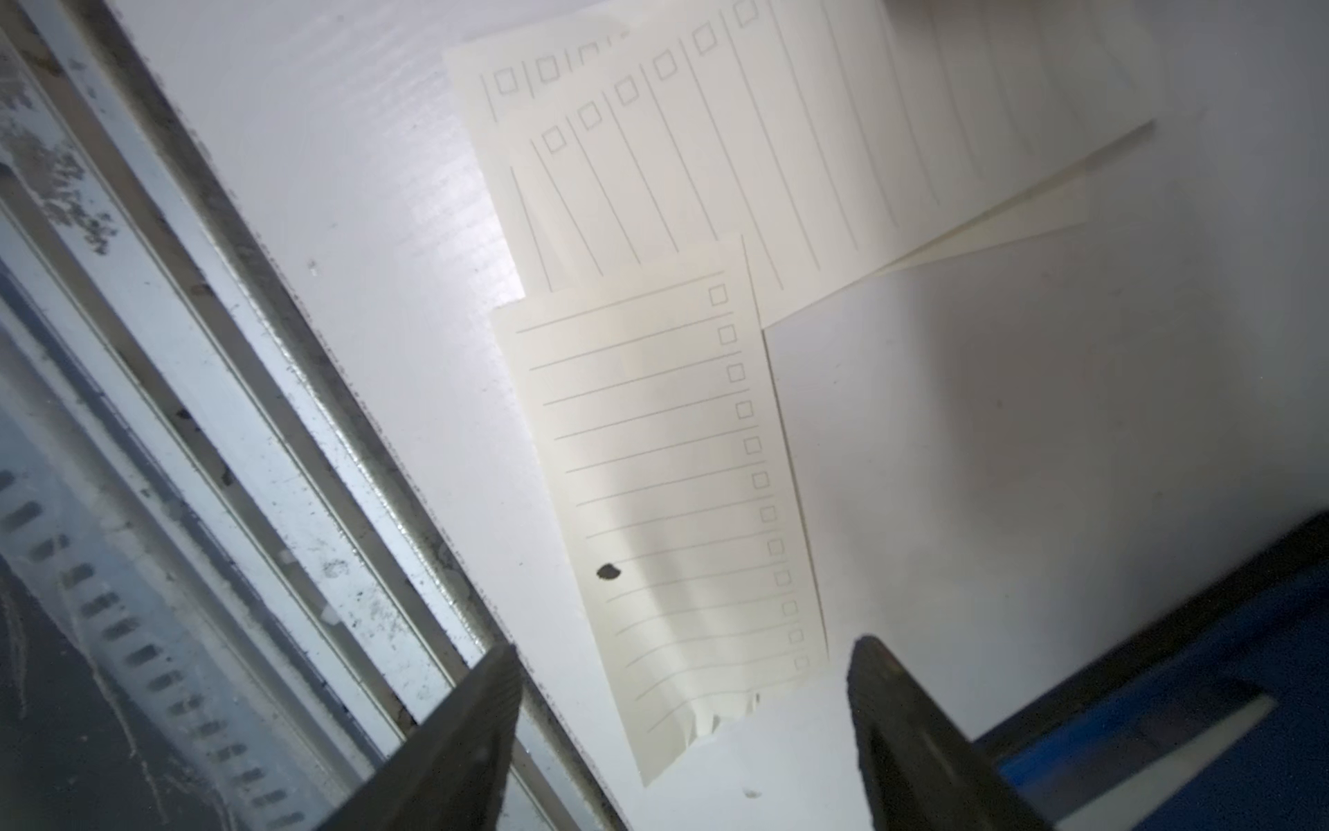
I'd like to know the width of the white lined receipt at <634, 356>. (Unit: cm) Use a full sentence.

Measured across, the white lined receipt at <634, 356> comes to 7.1 cm.

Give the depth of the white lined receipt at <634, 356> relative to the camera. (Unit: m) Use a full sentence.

The white lined receipt at <634, 356> is at a depth of 0.128 m.

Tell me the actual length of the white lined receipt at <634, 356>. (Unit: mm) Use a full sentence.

In real life, the white lined receipt at <634, 356> is about 137 mm long.

